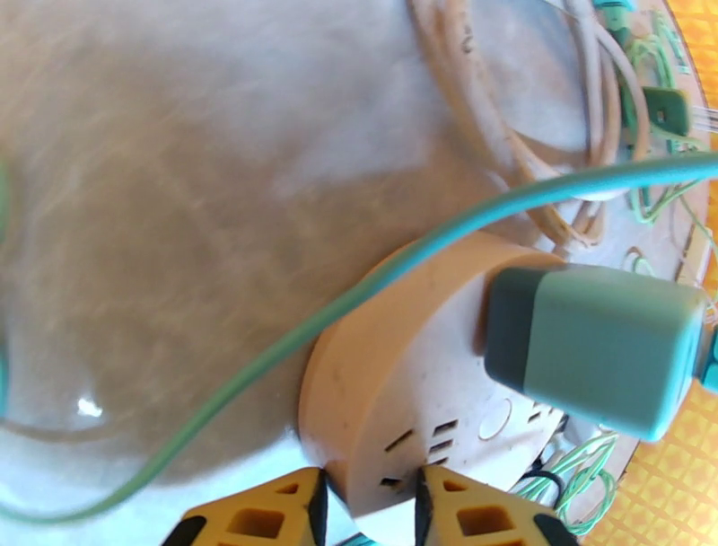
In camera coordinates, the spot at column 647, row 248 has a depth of 22 cm.
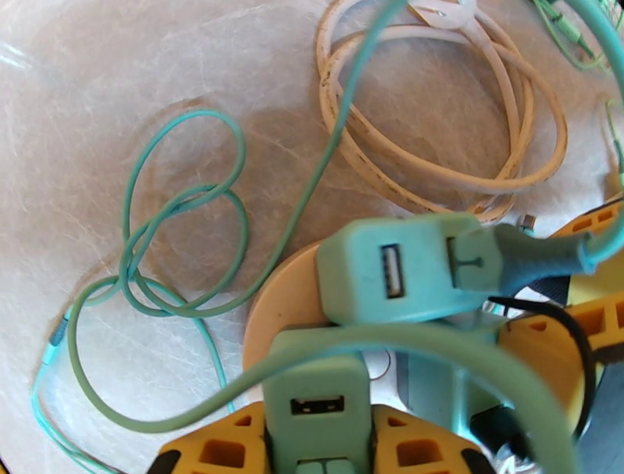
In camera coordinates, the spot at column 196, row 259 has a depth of 15 cm.
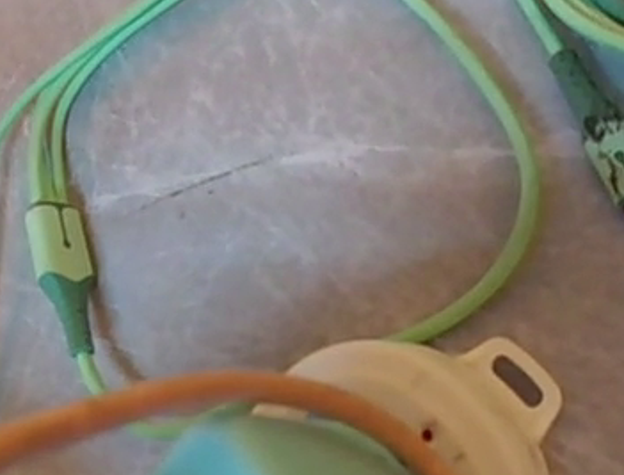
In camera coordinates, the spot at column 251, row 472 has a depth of 7 cm.
